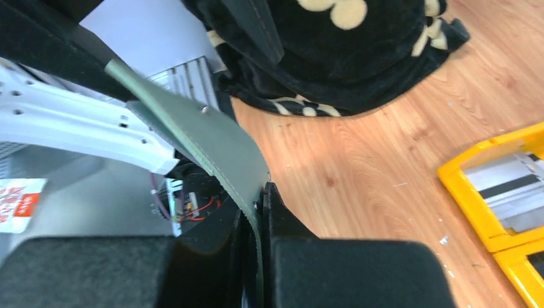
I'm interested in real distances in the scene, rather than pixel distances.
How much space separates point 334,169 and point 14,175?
24.37 inches

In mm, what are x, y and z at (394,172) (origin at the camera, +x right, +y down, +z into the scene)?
(190, 29, 430)

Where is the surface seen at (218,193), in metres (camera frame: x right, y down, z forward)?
(-0.087, 0.065, 0.451)

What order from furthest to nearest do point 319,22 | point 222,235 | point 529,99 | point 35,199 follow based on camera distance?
point 35,199, point 529,99, point 319,22, point 222,235

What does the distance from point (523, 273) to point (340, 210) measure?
0.215 m

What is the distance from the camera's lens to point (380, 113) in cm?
47.8

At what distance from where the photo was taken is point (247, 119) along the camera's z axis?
51.6cm

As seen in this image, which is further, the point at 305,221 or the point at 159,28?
the point at 159,28

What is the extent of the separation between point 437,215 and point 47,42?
1.482 feet

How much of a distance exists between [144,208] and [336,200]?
0.319m

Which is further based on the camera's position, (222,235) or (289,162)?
(289,162)

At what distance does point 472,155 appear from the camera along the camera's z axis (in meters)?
0.355

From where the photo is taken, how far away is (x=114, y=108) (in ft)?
0.965

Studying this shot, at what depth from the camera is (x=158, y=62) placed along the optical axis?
1.971 feet

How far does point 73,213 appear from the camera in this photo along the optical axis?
48.3 centimetres

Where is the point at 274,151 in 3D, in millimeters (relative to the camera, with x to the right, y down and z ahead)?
(4, -4, 479)

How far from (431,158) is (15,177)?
762 millimetres

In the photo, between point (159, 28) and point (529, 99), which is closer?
point (529, 99)

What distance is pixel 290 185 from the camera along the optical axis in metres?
0.448

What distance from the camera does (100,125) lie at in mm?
284

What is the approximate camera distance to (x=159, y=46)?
22.53 inches

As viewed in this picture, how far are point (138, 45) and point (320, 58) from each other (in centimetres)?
38.3

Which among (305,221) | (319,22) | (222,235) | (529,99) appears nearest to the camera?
(222,235)
